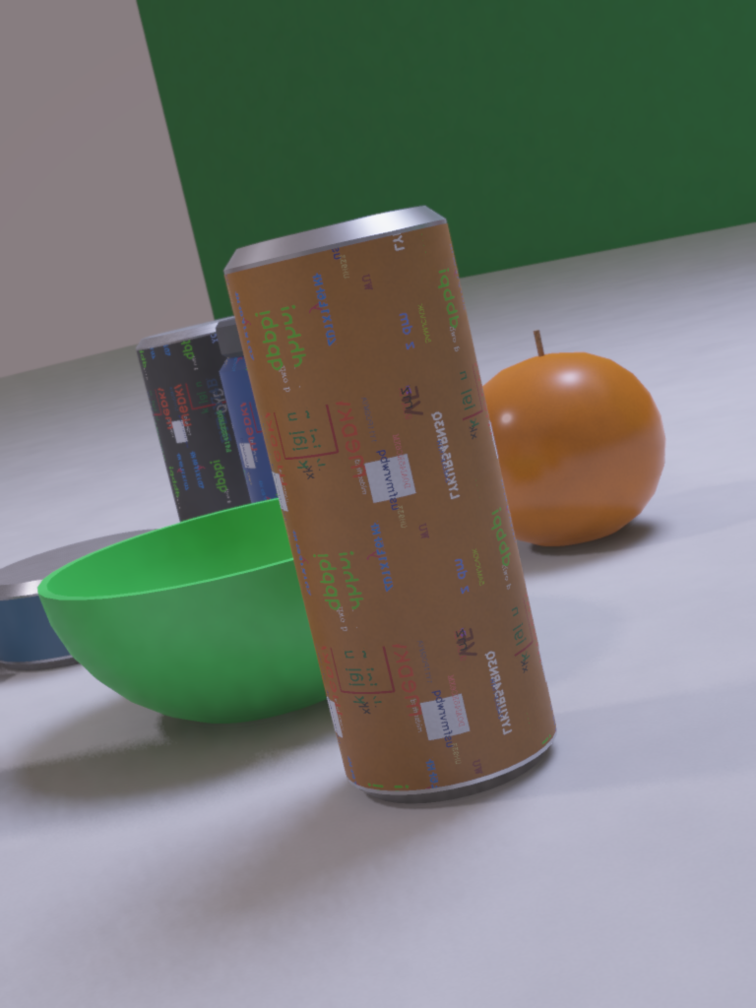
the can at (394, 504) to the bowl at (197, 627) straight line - 9.8 cm
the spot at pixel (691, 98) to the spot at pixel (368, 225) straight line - 330.6 cm
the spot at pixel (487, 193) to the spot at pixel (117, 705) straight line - 374.4 cm
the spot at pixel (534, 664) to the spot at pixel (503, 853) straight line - 5.6 cm
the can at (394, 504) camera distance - 33.4 cm
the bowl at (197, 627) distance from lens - 41.0 cm
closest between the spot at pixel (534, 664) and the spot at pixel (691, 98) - the spot at pixel (534, 664)
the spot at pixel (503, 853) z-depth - 31.3 cm
